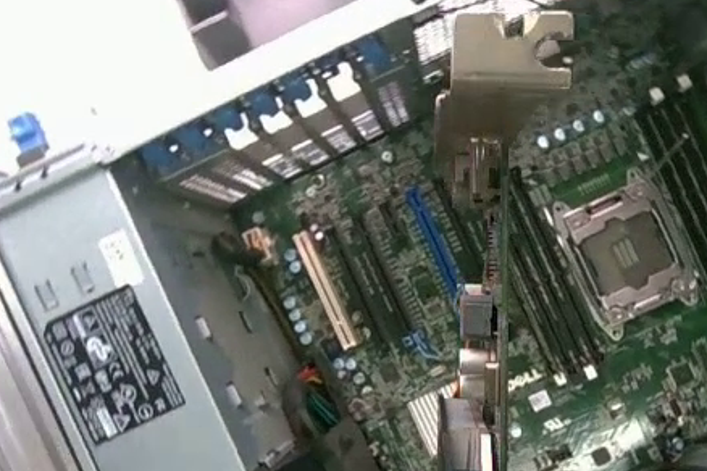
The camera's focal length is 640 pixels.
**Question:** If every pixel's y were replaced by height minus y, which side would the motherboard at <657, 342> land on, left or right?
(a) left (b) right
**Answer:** b

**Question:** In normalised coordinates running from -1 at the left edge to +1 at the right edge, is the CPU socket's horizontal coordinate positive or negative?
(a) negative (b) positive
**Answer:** b

